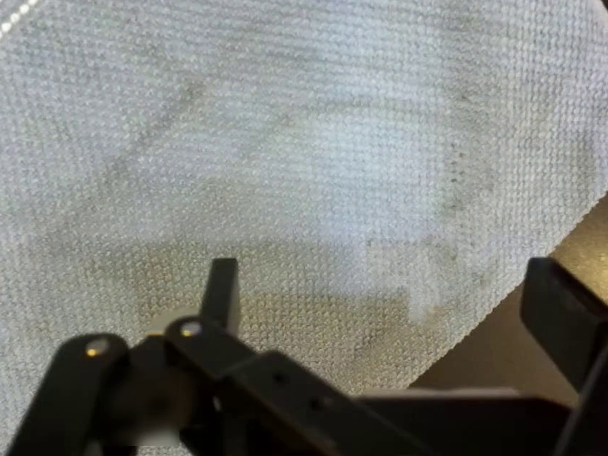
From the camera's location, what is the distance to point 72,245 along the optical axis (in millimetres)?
251

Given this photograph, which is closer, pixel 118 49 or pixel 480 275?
pixel 118 49

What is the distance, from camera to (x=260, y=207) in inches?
10.38

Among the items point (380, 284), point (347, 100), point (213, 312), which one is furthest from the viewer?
point (380, 284)

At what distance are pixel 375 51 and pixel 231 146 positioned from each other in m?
0.083

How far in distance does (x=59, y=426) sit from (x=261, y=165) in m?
0.185

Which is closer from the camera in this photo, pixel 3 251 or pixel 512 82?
pixel 3 251

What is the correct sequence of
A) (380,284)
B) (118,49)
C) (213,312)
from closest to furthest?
1. (213,312)
2. (118,49)
3. (380,284)

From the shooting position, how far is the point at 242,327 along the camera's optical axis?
0.279 meters

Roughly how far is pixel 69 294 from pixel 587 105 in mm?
288

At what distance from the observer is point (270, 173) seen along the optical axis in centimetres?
26.0

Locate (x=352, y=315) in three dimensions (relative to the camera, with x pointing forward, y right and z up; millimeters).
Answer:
(298, 27, -49)

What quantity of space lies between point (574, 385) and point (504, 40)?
191 millimetres

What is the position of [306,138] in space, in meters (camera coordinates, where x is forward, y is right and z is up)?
(0.259, 0.001, 0.044)

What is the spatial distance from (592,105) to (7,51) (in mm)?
291

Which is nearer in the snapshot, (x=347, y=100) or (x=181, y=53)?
(x=181, y=53)

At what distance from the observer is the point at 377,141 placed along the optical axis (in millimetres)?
269

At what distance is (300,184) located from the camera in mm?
265

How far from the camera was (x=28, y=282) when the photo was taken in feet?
0.829

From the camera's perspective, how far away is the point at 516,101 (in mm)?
279

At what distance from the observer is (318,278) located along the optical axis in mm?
283

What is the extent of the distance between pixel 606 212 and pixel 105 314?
287mm

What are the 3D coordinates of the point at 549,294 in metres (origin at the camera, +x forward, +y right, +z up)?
(0.148, 0.068, -0.018)
